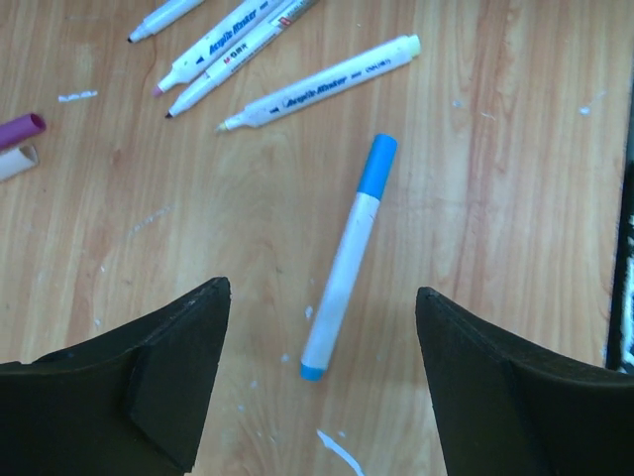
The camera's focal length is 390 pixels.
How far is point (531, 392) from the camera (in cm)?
6.4
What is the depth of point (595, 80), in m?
0.183
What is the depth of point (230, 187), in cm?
20.7
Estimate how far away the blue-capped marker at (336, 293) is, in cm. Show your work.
True span ≈ 12.4 cm
Endpoints: (309, 380), (388, 136)
Apparent span = √((388 − 309)² + (380 − 136)²) = 256 px
Distance from the camera = focal length × true span / apparent span = 390 × 12.4 / 256 = 18.9 cm
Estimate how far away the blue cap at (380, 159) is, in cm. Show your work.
True span ≈ 3.0 cm
Endpoints: (369, 194), (388, 136)
Apparent span = √((388 − 369)² + (194 − 136)²) = 61 px
Distance from the camera = focal length × true span / apparent span = 390 × 3.0 / 61 = 19.2 cm
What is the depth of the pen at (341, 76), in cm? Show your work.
True span ≈ 11.3 cm
Endpoints: (220, 130), (420, 42)
Apparent span = √((420 − 220)² + (130 − 42)²) = 219 px
Distance from the camera = focal length × true span / apparent span = 390 × 11.3 / 219 = 20.1 cm
